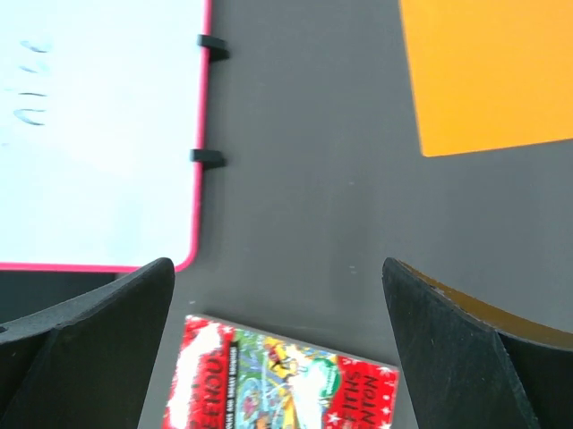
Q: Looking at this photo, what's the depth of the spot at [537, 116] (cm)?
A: I'd say 31.9 centimetres.
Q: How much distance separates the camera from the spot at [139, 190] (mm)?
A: Around 342 millimetres.
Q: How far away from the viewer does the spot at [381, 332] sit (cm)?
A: I'd say 31.2 centimetres.
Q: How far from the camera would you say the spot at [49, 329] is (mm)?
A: Its depth is about 75 millimetres.
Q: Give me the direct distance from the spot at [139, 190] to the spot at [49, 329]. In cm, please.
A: I'd say 28.8 centimetres.
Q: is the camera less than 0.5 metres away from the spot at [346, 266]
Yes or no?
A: Yes
